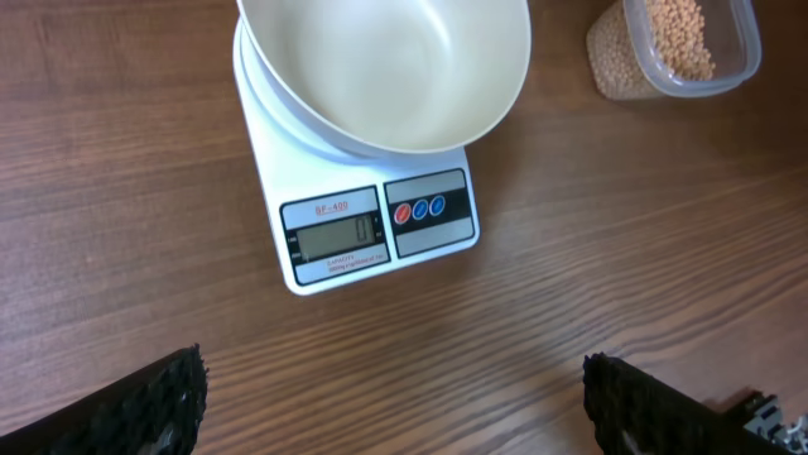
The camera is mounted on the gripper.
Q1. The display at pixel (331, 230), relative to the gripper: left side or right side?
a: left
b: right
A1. a

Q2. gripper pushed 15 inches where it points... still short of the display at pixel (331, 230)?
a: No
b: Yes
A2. a

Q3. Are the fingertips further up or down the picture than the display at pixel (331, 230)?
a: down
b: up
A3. a

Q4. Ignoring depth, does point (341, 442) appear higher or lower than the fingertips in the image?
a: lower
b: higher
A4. a

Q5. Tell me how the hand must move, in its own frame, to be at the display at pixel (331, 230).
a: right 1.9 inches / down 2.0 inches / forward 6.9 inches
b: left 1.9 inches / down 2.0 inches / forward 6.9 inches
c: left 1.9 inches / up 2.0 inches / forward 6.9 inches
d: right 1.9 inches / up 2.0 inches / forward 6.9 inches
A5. b

